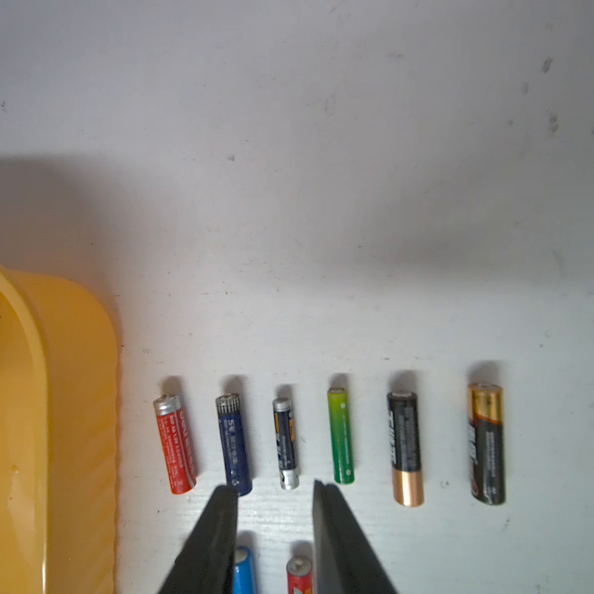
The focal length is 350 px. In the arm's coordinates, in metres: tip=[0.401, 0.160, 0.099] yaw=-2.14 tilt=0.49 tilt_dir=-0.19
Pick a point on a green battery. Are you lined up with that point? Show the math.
Green battery: pixel (337, 394)
Spot straight below the gripper: (302, 408)
Gap right in the picture ≈ 0.018 m
Gap up in the picture ≈ 0.009 m
Picture right, in the arm's axes = (cos(yaw), sin(yaw)) = (cos(-2.14), sin(-2.14)) = (-0.539, -0.842)
Picture up, in the arm's axes = (-sin(yaw), cos(yaw)) = (0.842, -0.539)
Move = gap right * picture right + gap up * picture up = 0.018 * (-0.539, -0.842) + 0.009 * (0.842, -0.539) = (-0.002, -0.020) m
New position = tip + move = (0.401, 0.160) + (-0.002, -0.020) = (0.399, 0.140) m
Distance to move = sqrt((-0.002)^2 + (-0.020)^2) = 0.02010 m
Lined up (within 0.02 m)? 0.02010 >= 0.02, so no
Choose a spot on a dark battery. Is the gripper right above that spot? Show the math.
Dark battery: pixel (227, 403)
Spot straight below the gripper: (302, 408)
Gap right in the picture ≈ -0.036 m
Gap up in the picture ≈ 0.003 m
Picture right, in the arm's axes = (cos(yaw), sin(yaw)) = (cos(-2.14), sin(-2.14)) = (-0.539, -0.842)
Picture up, in the arm's axes = (-sin(yaw), cos(yaw)) = (0.842, -0.539)
Move = gap right * picture right + gap up * picture up = -0.036 * (-0.539, -0.842) + 0.003 * (0.842, -0.539) = (0.022, 0.029) m
New position = tip + move = (0.401, 0.160) + (0.022, 0.029) = (0.423, 0.189) m
Distance to move = sqrt(0.022^2 + 0.029^2) = 0.036 m
Lined up (within 0.02 m)? 0.036 >= 0.02, so no
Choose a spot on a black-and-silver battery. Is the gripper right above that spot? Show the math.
Black-and-silver battery: pixel (282, 405)
Spot straight below the gripper: (302, 408)
Gap right in the picture ≈ -0.009 m
Gap up in the picture ≈ 0.003 m
Picture right, in the arm's axes = (cos(yaw), sin(yaw)) = (cos(-2.14), sin(-2.14)) = (-0.539, -0.842)
Picture up, in the arm's axes = (-sin(yaw), cos(yaw)) = (0.842, -0.539)
Move = gap right * picture right + gap up * picture up = -0.009 * (-0.539, -0.842) + 0.003 * (0.842, -0.539) = (0.007, 0.006) m
New position = tip + move = (0.401, 0.160) + (0.007, 0.006) = (0.408, 0.166) m
Distance to move = sqrt(0.007^2 + 0.006^2) = 0.009 m
Lined up (within 0.02 m)? 0.009 < 0.02, so yes
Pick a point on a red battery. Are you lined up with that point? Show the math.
Red battery: pixel (176, 443)
Spot straight below the gripper: (302, 408)
Gap right in the picture ≈ -0.065 m
Gap up in the picture ≈ -0.019 m
Picture right, in the arm's axes = (cos(yaw), sin(yaw)) = (cos(-2.14), sin(-2.14)) = (-0.539, -0.842)
Picture up, in the arm's axes = (-sin(yaw), cos(yaw)) = (0.842, -0.539)
Move = gap right * picture right + gap up * picture up = -0.065 * (-0.539, -0.842) + (-0.019) * (0.842, -0.539) = (0.019, 0.065) m
New position = tip + move = (0.401, 0.160) + (0.019, 0.065) = (0.420, 0.225) m
Distance to move = sqrt(0.019^2 + 0.065^2) = 0.068 m
Lined up (within 0.02 m)? 0.068 >= 0.02, so no
